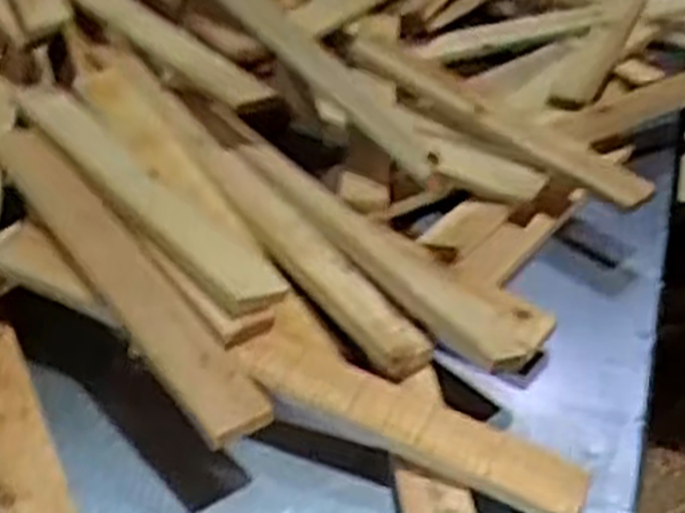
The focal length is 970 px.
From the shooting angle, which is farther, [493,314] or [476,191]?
[476,191]

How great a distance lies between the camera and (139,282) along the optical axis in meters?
0.799

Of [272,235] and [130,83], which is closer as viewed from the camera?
[272,235]

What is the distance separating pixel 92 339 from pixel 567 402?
413 millimetres

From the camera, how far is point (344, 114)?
1.097 meters

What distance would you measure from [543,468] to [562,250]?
1.179 ft

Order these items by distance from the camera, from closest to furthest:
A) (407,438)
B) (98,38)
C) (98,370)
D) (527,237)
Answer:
(407,438)
(98,370)
(527,237)
(98,38)

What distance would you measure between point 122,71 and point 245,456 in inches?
18.95

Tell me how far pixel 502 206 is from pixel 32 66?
0.551 meters

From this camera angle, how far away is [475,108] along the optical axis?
1.148 meters

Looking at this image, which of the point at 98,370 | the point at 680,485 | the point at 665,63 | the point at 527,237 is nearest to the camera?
the point at 98,370

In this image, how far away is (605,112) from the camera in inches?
47.21

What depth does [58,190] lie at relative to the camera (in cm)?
87.9

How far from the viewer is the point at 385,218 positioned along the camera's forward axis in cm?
99.0

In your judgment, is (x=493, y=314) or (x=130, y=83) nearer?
(x=493, y=314)

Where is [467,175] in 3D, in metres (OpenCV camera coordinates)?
(0.137, -0.089, 1.058)

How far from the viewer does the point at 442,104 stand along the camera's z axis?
115.6 centimetres

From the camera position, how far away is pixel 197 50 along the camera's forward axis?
1.051 meters

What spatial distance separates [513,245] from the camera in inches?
39.41

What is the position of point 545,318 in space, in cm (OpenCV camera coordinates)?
(17.8, 5.5, 84.8)

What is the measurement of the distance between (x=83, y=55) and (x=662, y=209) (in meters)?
0.660

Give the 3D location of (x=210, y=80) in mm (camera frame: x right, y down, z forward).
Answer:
(-138, -184, 1021)

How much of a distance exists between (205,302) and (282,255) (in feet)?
0.408
